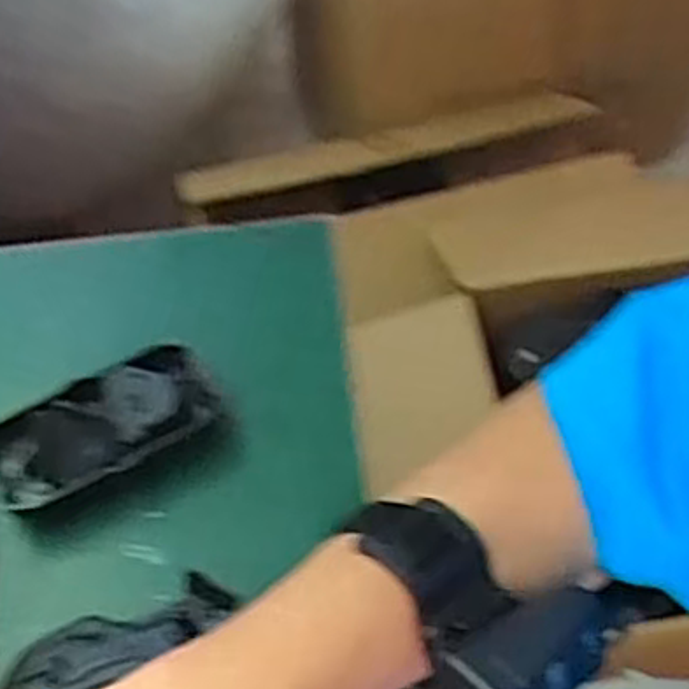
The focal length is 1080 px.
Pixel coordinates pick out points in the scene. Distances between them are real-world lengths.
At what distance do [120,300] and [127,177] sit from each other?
3.282 feet

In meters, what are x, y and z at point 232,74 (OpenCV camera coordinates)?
(-0.143, -0.340, 1.470)

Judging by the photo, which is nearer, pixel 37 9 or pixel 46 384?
pixel 46 384

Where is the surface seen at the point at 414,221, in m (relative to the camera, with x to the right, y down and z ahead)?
(0.079, -0.132, 1.241)

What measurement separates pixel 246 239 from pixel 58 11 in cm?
70.6

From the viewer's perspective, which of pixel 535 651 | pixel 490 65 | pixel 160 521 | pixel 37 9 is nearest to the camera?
pixel 535 651

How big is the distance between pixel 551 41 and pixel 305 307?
3.620 feet

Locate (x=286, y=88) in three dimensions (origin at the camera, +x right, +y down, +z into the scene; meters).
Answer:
(-0.076, -0.332, 1.512)

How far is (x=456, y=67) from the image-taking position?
1526 mm

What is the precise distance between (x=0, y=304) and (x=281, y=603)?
297 millimetres

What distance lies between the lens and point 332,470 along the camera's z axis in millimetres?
530

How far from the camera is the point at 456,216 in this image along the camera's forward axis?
1251mm

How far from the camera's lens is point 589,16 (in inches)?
61.75

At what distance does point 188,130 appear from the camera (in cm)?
152.8

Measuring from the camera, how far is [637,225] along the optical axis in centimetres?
120.8

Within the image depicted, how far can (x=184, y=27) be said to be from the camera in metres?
1.329

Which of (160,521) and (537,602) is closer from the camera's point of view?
(537,602)

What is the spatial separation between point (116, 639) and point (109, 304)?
0.192 m

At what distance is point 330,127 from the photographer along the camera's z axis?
159.7cm

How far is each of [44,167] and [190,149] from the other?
21.3cm

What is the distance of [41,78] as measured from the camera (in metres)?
1.299

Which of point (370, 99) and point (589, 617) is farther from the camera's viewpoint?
point (370, 99)

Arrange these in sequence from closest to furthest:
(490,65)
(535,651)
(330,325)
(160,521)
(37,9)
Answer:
(535,651) < (160,521) < (330,325) < (37,9) < (490,65)
